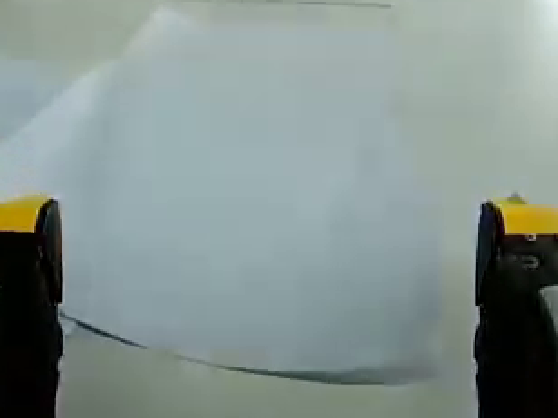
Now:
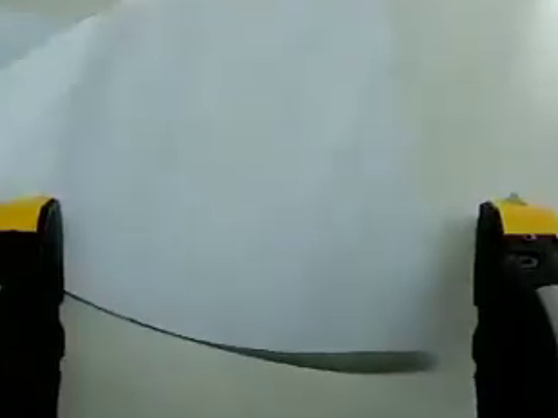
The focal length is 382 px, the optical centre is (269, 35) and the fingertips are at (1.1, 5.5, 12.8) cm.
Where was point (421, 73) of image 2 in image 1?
[417, 103]
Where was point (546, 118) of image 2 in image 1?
[540, 135]
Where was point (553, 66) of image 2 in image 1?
[546, 83]
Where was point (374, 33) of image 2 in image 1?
[369, 66]
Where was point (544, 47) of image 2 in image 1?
[538, 61]
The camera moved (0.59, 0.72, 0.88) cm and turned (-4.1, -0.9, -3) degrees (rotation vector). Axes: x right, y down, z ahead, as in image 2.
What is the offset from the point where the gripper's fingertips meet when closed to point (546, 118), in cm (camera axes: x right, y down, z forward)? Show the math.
Match in image 1: (540, 135)
Lens distortion: too large to triangulate
Depth ≈ 16.0 cm
Right of the camera ≈ 14.7 cm
Down from the camera ≈ 4.4 cm
Offset = (right, down, depth) − fingertips = (14.7, 4.4, 16.0) − (1.1, 5.5, 12.8) = (13.6, -1.1, 3.2) cm
Between the fingers? no
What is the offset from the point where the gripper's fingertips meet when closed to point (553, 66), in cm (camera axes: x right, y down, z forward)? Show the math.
Match in image 1: (546, 83)
Lens distortion: too large to triangulate
Depth ≈ 21.0 cm
Right of the camera ≈ 19.7 cm
Down from the camera ≈ 2.1 cm
Offset = (right, down, depth) − fingertips = (19.7, 2.1, 21.0) − (1.1, 5.5, 12.8) = (18.6, -3.4, 8.2) cm
Between the fingers? no
